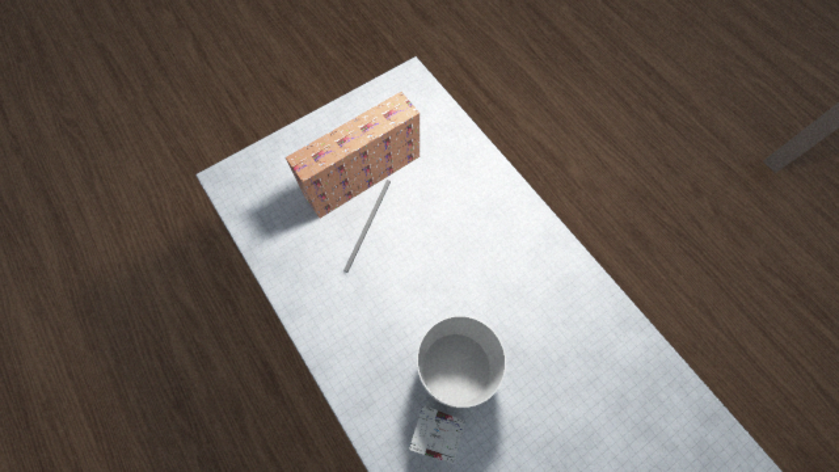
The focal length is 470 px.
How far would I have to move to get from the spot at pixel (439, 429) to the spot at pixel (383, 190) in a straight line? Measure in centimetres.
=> Approximately 46.3 cm
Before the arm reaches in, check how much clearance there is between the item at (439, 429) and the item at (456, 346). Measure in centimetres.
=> Approximately 1.3 cm
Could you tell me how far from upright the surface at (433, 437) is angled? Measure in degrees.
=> Approximately 54°
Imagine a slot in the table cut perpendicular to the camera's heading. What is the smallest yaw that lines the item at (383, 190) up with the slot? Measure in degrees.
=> Approximately 68°
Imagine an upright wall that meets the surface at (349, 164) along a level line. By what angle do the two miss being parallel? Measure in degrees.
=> Approximately 0°
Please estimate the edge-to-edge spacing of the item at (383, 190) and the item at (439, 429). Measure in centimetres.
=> Approximately 28.0 cm
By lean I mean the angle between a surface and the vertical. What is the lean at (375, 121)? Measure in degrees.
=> Approximately 90°
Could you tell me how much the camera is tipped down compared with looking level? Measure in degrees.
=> Approximately 68°
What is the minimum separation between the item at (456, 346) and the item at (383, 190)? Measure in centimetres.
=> Approximately 20.4 cm
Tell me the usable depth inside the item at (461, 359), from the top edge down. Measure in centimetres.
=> Approximately 11.1 cm
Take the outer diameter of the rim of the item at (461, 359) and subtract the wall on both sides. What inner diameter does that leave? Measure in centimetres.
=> Approximately 13.5 cm
